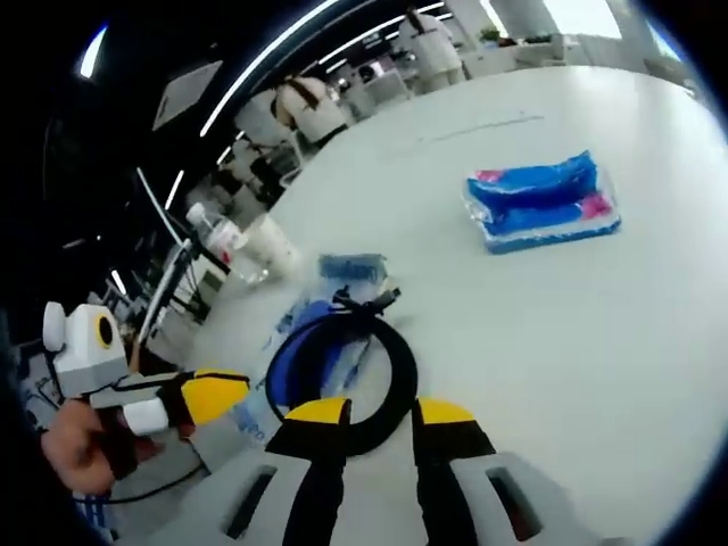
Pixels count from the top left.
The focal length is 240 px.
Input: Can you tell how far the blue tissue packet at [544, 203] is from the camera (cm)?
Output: 15.7
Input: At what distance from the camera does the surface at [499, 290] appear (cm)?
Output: 15.2
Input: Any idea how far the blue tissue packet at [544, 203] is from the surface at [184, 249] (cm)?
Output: 62.1
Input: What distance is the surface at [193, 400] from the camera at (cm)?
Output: 10.8
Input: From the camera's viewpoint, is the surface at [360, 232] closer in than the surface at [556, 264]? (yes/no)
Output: No
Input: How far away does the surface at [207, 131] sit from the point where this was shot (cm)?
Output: 309.9
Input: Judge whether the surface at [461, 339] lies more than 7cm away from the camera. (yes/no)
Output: Yes
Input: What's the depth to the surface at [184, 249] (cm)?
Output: 41.3
